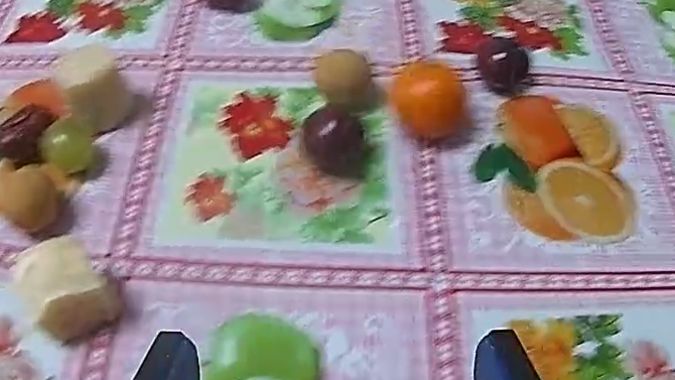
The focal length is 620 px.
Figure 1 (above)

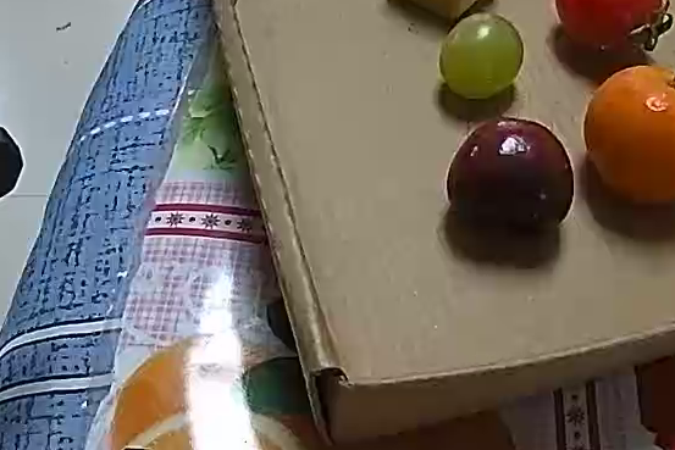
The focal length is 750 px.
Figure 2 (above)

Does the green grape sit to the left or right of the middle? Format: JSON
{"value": "right"}
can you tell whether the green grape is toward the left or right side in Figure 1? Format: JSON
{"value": "left"}
